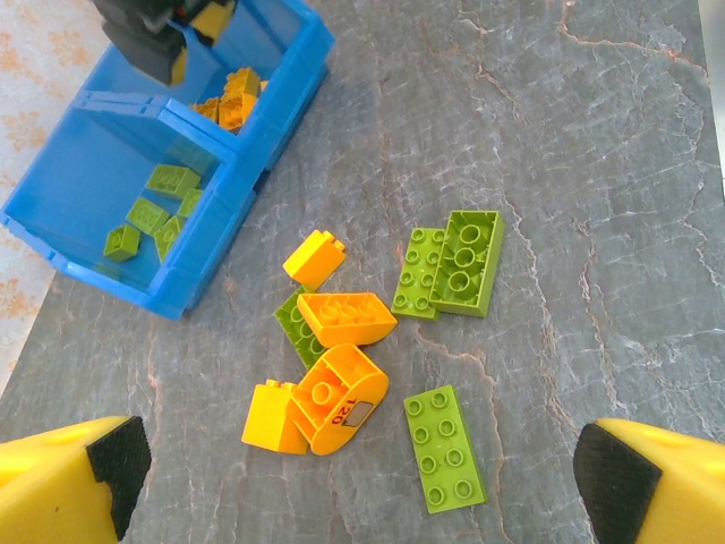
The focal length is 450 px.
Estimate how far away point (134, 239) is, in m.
0.494
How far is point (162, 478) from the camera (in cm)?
35.6
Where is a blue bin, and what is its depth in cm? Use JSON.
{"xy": [127, 124], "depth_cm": 42.4}
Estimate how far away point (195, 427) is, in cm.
35.9
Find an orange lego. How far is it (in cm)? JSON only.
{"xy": [341, 317], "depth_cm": 28.4}
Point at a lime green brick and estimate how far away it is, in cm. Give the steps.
Position in the image: (446, 461)
Edges: (429, 391), (458, 507)
Apparent span = sqrt((458 - 429)^2 + (507 - 391)^2) = 120 px
Actual span ≈ 6.3 cm
Distance from the camera = focal length * actual span / apparent span = 450 * 6.3 / 120 = 23.6 cm
